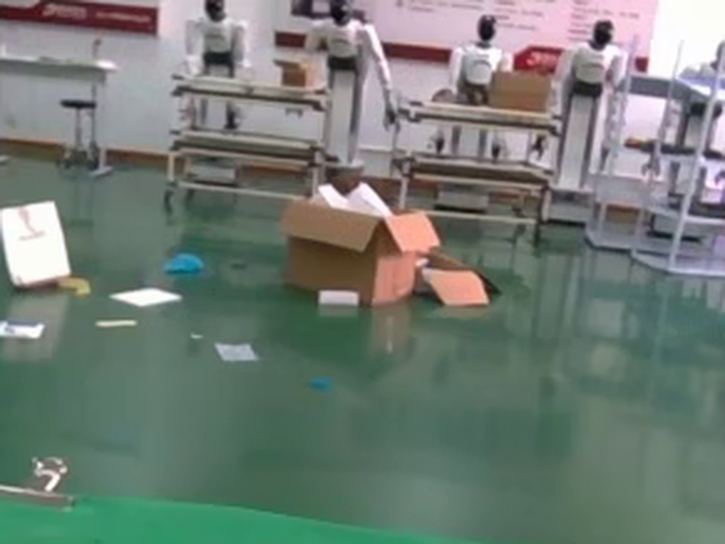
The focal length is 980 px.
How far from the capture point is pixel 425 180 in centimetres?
599.4

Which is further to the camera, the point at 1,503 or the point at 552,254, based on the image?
the point at 552,254

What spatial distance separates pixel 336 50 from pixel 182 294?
2.29 meters

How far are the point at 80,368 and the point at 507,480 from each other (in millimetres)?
1435

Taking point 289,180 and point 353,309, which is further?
point 289,180

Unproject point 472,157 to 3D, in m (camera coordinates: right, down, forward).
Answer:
(0.660, -0.673, 5.998)

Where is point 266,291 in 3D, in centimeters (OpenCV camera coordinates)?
(-41.7, 9.3, 424.4)

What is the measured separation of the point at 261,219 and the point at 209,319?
63.62 inches

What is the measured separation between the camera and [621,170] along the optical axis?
19.327 feet

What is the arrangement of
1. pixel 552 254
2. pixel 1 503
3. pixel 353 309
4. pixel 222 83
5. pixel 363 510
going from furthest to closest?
pixel 222 83
pixel 552 254
pixel 353 309
pixel 363 510
pixel 1 503

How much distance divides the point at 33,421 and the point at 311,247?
1.72 metres

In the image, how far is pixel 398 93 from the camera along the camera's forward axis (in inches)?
232.46

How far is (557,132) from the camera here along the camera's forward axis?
5852mm

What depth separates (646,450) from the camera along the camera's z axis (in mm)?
3048

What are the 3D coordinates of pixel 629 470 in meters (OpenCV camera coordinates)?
(0.803, 0.600, 2.902)

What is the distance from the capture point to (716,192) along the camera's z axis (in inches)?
220.12

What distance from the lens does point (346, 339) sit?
3818 mm

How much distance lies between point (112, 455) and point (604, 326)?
2.49 metres

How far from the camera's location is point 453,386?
3.45 m

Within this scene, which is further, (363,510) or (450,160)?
(450,160)

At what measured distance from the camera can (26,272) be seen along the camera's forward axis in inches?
150.10

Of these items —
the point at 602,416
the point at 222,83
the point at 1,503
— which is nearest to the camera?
the point at 1,503

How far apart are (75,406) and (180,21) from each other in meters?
3.69
